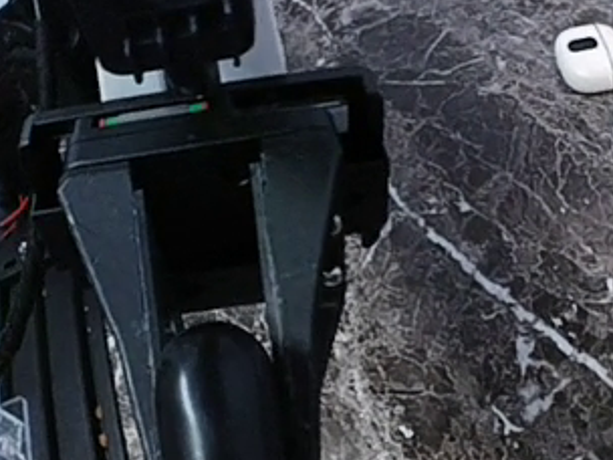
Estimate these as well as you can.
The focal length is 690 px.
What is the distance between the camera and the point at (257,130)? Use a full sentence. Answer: The distance between the lens and the point at (257,130) is 16.9 cm.
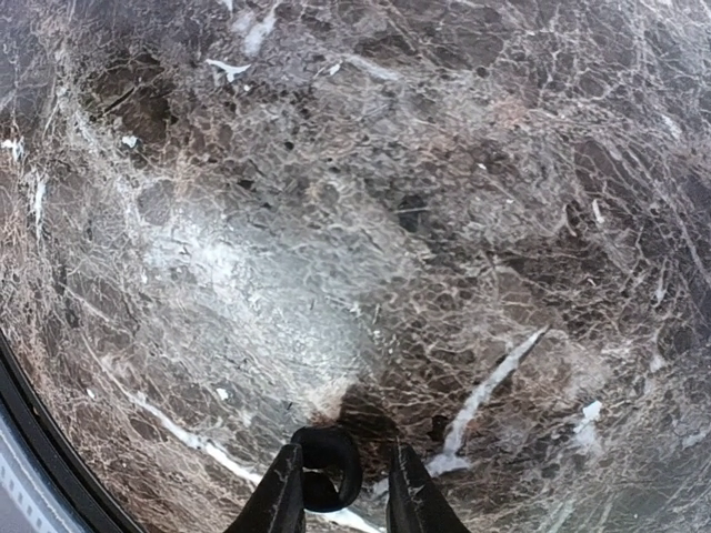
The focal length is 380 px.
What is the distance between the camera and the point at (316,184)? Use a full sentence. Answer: The distance between the lens and the point at (316,184) is 10.5 cm.
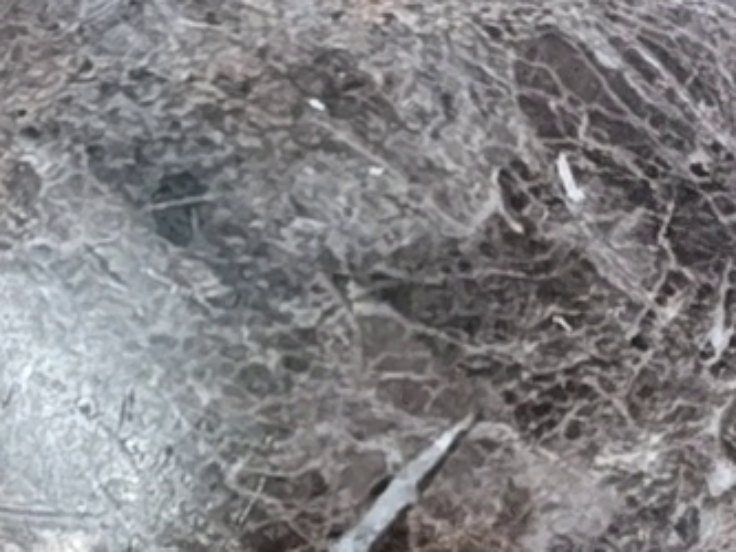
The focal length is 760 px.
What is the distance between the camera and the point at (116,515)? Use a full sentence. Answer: The distance between the lens and the point at (116,515) is 10.1 cm.
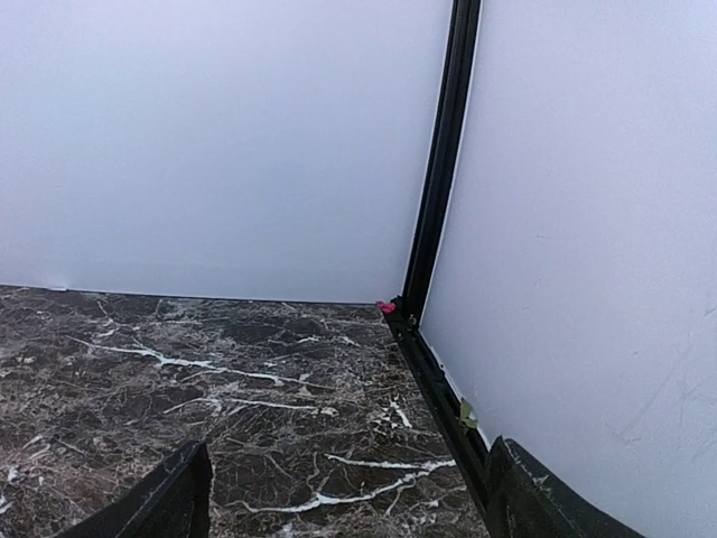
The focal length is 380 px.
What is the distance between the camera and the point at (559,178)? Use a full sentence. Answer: The distance between the lens and the point at (559,178) is 30.6 cm.
